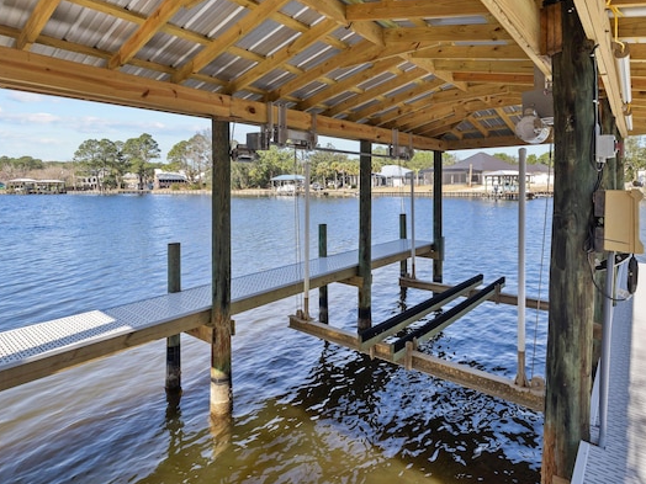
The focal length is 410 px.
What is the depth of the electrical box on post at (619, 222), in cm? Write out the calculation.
Edge pixels: (618, 190), (618, 253)
Real size ≈ 35.6 cm
Size in the image = 253 - 190 = 63 px
Depth = focal length * real size / size in the image = 410 * 35.6 / 63 = 231.7 cm
